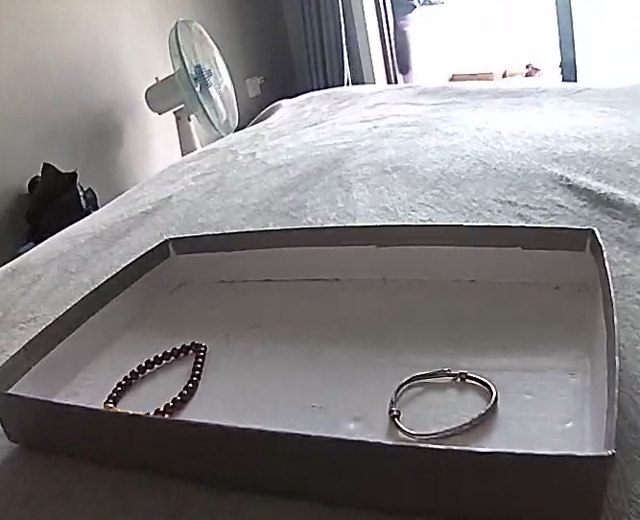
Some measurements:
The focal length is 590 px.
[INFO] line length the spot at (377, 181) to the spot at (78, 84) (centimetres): 149.0
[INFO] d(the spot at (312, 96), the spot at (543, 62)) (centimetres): 198.9
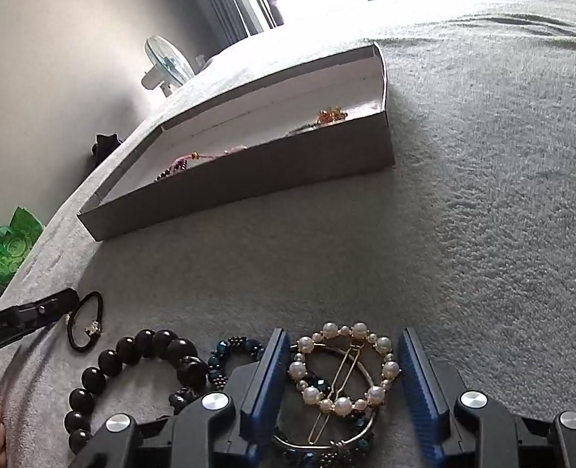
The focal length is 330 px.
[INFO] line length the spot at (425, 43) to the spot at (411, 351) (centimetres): 40.4
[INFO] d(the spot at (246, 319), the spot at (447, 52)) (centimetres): 34.0
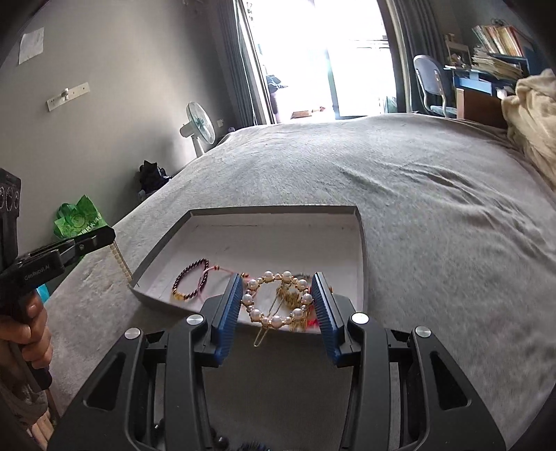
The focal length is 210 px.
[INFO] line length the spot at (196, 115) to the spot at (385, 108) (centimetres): 201.9
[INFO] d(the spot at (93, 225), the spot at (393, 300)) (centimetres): 141.4
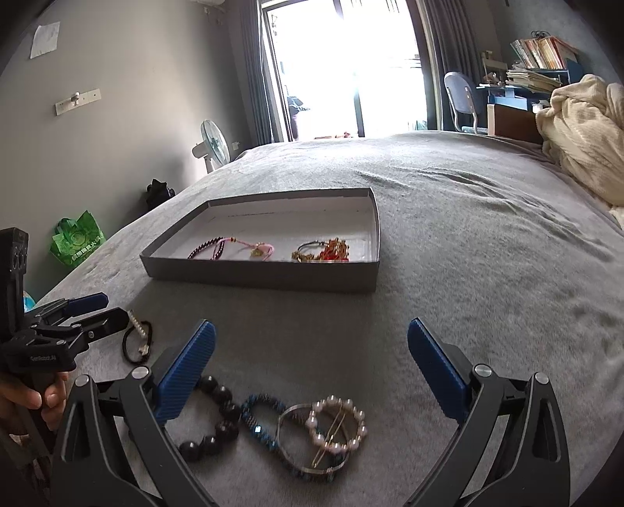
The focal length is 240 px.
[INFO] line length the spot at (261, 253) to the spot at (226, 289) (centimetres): 6.9
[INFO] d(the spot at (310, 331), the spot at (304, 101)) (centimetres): 319.4
